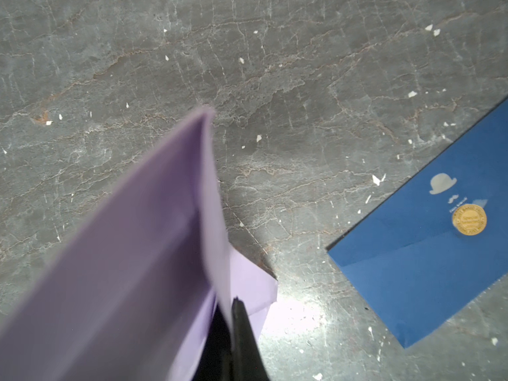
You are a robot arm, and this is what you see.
For my lab report, what is the width of the round gold seal? Report lengths in inches. A rough figure will do. Tell me briefly.
About 1 inch across.

